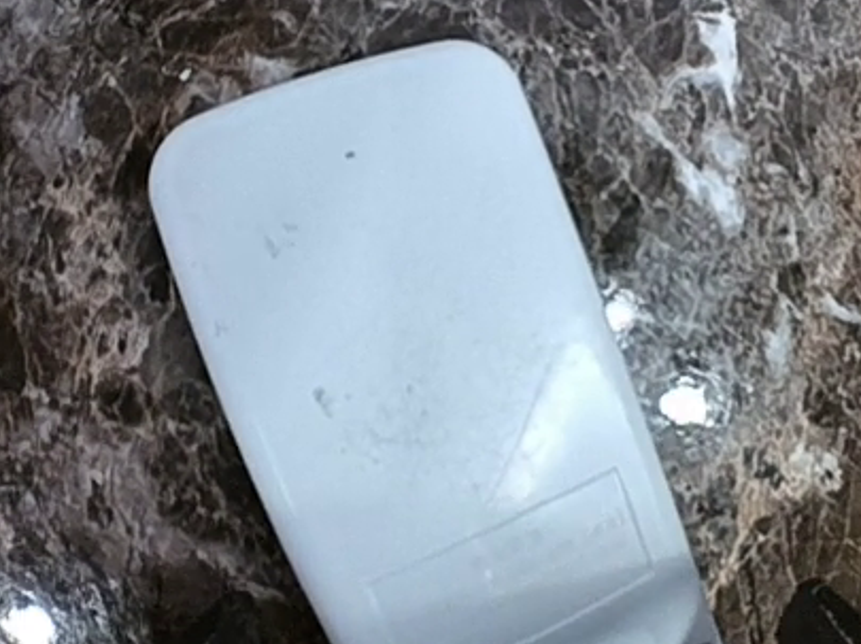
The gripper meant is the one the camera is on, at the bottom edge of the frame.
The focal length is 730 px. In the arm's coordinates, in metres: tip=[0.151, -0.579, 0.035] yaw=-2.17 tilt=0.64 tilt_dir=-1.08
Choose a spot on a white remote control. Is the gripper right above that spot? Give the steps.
White remote control: at (421, 413)
Spot straight below the gripper: (524, 629)
Offset right in the image ≈ -0.015 m
Offset up in the image ≈ 0.032 m
Image right, in the arm's axes = (cos(yaw), sin(yaw)) = (cos(-2.17), sin(-2.17)) = (-0.564, -0.826)
Image up, in the arm's axes = (-sin(yaw), cos(yaw)) = (0.826, -0.564)
Move = offset right · image right + offset up · image up = -0.015 · (-0.564, -0.826) + 0.032 · (0.826, -0.564) = (0.035, -0.006) m
New position = tip + move = (0.151, -0.579) + (0.035, -0.006) = (0.186, -0.585) m
Length of the move = √(0.035² + (-0.006)²) = 0.036 m
Lined up (within 0.02 m)? 0.036 ≥ 0.02, so no
